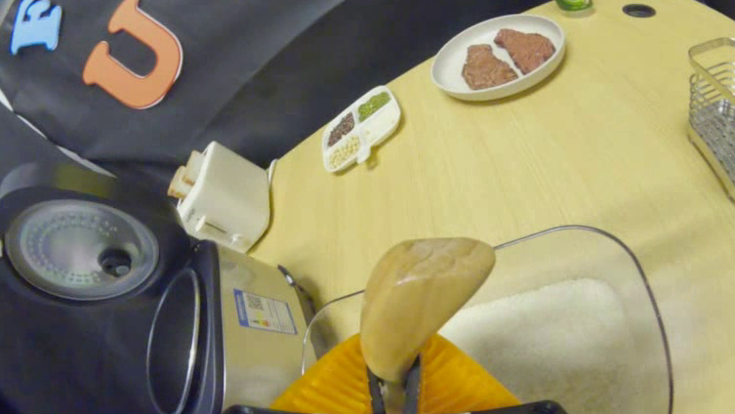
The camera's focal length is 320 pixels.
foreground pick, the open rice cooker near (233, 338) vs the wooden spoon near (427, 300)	wooden spoon
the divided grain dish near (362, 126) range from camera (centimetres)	51.8
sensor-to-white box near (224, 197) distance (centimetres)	50.4
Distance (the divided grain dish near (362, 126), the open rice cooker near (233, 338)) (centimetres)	42.5
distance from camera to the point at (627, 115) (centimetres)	22.0
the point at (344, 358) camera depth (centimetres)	11.2
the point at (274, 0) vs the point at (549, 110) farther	point at (274, 0)
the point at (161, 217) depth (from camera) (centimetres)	26.7
